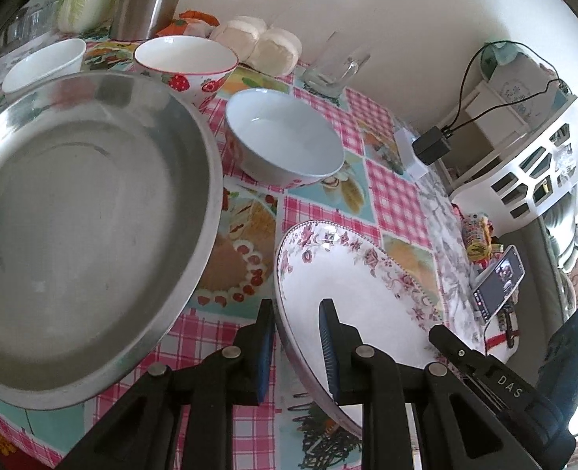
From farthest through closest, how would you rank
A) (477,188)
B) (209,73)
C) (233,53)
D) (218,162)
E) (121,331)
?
(477,188), (233,53), (209,73), (218,162), (121,331)

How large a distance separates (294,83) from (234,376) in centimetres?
43.5

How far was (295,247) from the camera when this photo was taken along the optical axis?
0.162m

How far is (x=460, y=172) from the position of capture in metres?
0.672

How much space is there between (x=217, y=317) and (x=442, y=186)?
21.60 inches

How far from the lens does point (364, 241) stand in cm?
20.9

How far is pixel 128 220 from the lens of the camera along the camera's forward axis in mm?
127

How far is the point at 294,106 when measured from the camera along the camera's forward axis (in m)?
0.225

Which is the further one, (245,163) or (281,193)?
(281,193)

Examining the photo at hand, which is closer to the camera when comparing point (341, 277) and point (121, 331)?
point (121, 331)

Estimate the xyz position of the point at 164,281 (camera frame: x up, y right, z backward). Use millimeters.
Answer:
(-22, -61, -105)

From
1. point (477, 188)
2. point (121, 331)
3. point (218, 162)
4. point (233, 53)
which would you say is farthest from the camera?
point (477, 188)

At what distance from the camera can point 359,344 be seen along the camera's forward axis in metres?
0.084

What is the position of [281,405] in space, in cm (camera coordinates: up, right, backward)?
(-11.9, -0.6, -13.9)

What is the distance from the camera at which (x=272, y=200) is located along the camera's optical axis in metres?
0.221

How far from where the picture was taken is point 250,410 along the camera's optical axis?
0.422 ft

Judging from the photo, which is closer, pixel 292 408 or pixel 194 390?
pixel 194 390

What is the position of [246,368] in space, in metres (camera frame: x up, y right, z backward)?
(-0.045, -0.015, -0.072)

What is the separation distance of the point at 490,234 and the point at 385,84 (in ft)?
1.738

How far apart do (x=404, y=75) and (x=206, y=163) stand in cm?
62.2

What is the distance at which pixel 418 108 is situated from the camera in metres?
0.555

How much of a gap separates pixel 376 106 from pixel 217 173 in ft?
1.646

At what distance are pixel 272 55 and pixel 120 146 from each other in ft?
0.935
